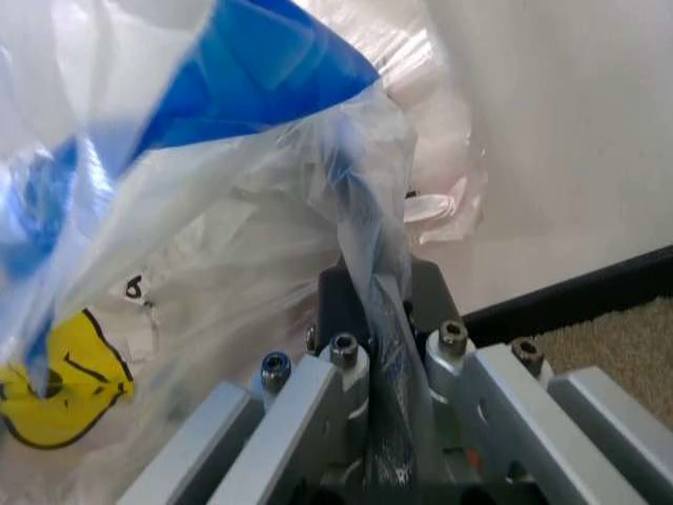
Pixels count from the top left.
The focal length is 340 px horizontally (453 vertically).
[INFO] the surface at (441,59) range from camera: 25.2 cm
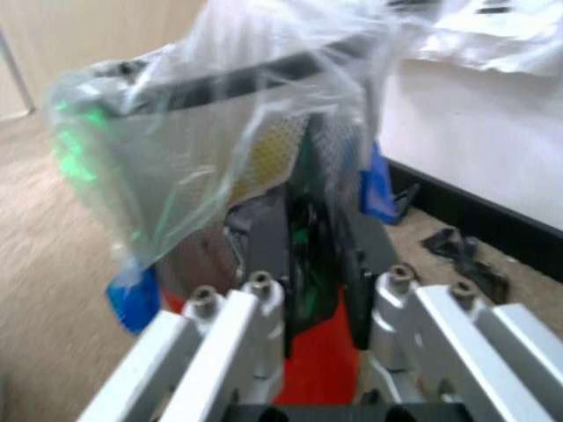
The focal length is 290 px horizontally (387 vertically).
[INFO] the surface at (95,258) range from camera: 54.8 cm
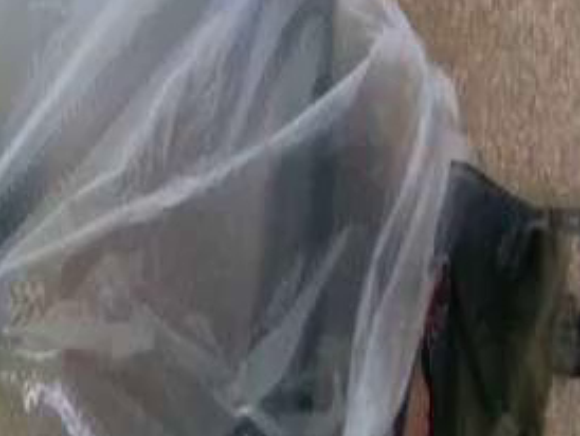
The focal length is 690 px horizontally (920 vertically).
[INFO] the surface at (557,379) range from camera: 31.1 cm
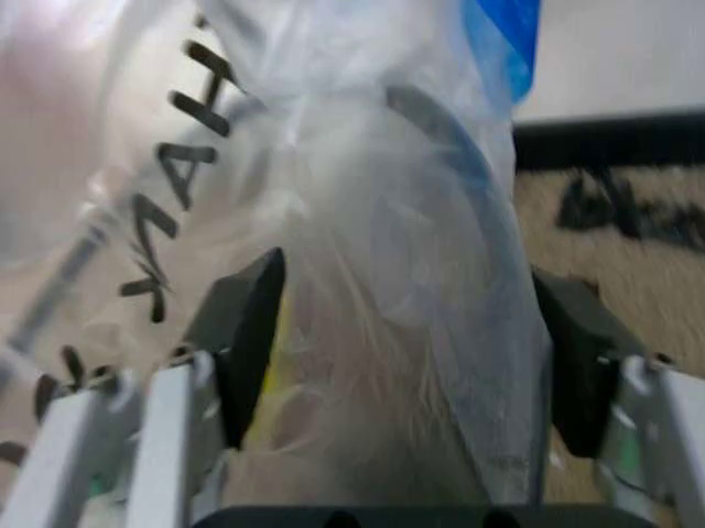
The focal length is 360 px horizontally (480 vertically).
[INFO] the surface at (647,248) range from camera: 32.6 cm
